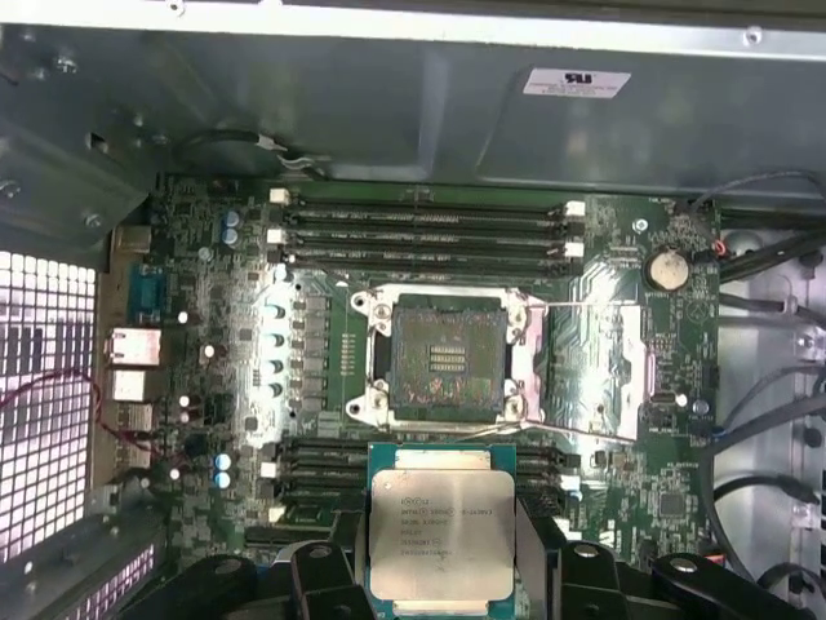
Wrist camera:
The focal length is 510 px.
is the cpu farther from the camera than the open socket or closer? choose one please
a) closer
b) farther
a
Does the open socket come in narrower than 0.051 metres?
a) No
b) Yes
a
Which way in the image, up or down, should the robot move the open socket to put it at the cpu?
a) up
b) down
b
